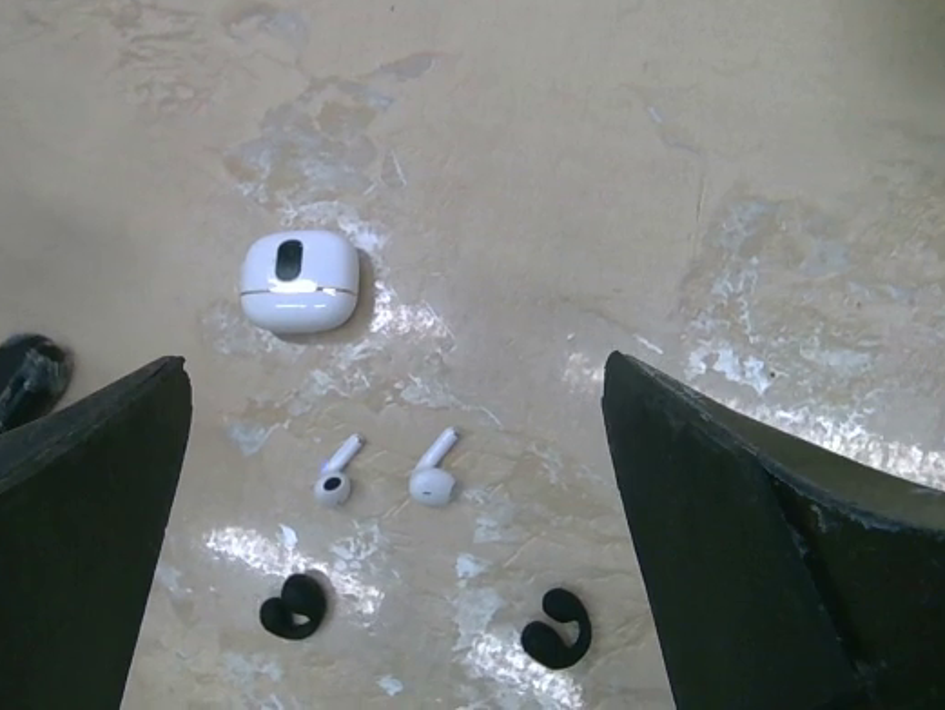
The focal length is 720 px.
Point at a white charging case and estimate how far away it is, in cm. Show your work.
Location: (300, 280)
Opposite edges: (240, 282), (360, 282)
Apparent span = 360 - 240 = 120 px
Real span ≈ 5.4 cm
Distance from the camera = focal length · real span / apparent span = 720 · 5.4 / 120 = 32.4 cm
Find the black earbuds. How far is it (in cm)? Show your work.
Location: (291, 609)
Opposite edges: (274, 632), (321, 585)
Apparent span = √((321 - 274)² + (632 - 585)²) = 66 px
Real span ≈ 2.7 cm
Distance from the camera = focal length · real span / apparent span = 720 · 2.7 / 66 = 29.5 cm
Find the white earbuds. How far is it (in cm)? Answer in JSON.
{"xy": [338, 478], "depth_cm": 28.9}
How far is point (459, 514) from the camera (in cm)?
28.3
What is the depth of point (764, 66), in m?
0.294
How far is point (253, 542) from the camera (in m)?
0.304
